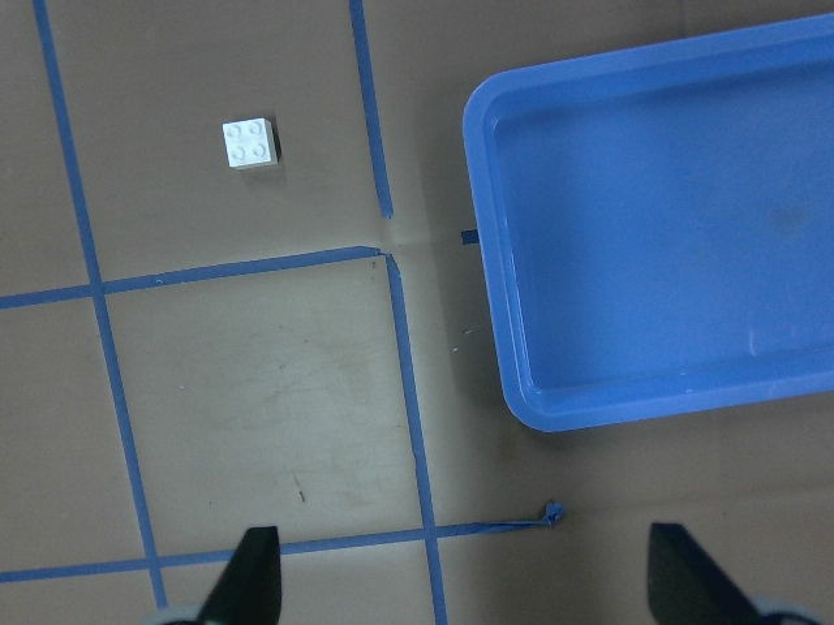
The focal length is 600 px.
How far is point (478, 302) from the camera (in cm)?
47.9
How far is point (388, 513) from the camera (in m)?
0.506
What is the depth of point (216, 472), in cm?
50.9
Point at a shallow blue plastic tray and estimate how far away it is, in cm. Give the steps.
Location: (653, 181)
Endpoints: (644, 47), (700, 409)
Span in the image = sqrt((700 - 644)**2 + (409 - 47)**2) = 366 px
Real span ~ 26.2 cm
Depth = focal length * real span / span in the image = 600 * 26.2 / 366 = 43.0 cm
